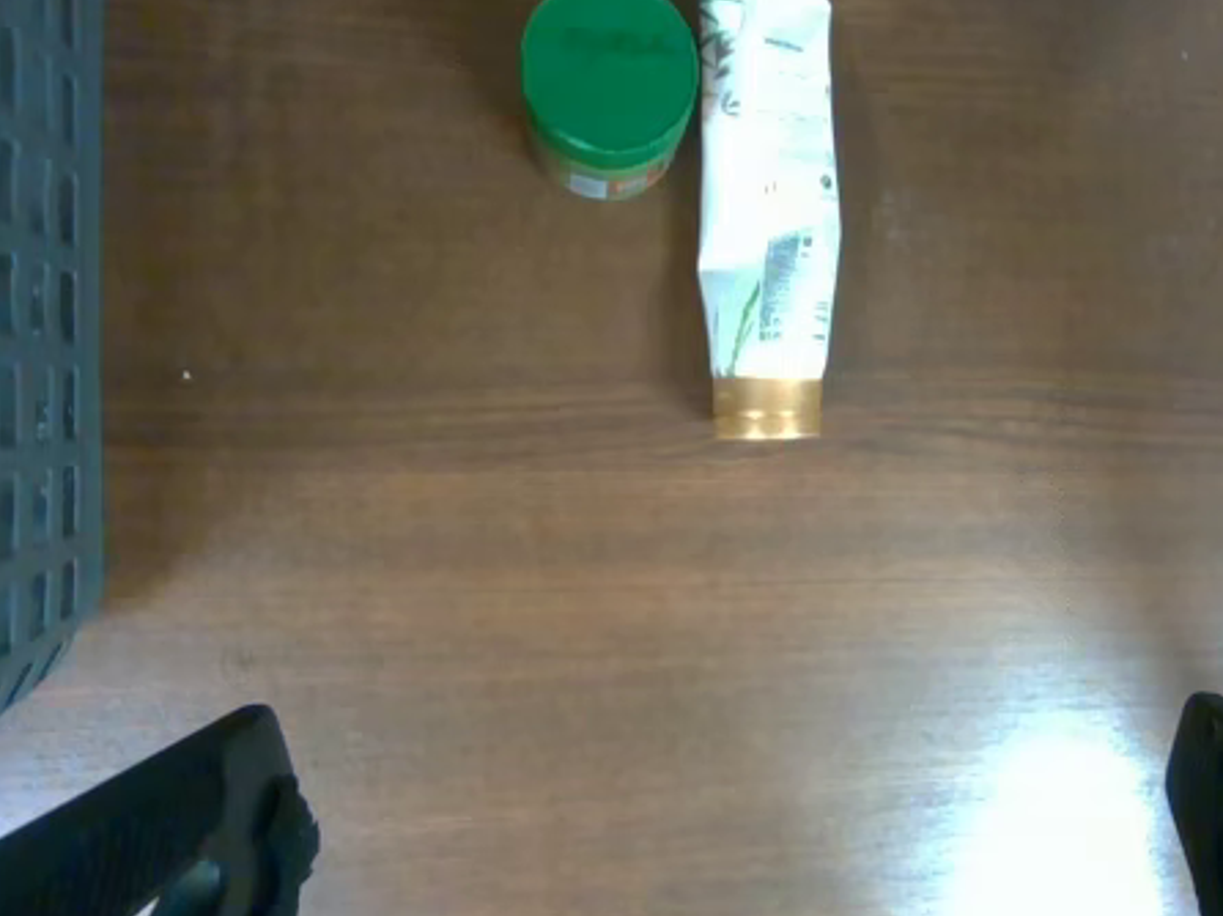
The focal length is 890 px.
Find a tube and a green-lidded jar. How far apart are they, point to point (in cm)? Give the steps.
Tube: pixel (769, 226), depth ~ 38.5 cm
Green-lidded jar: pixel (610, 47), depth ~ 32.8 cm
Gap across the image ~ 8.1 cm
Depth gap = 38.5 - 32.8 = 5.7 cm
Total distance = sqrt(gap across the image**2 + depth gap**2) = sqrt(8.1**2 + 5.7**2) = 9.9 cm
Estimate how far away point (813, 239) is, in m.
0.382
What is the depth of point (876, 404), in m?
0.437
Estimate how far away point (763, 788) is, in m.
0.434
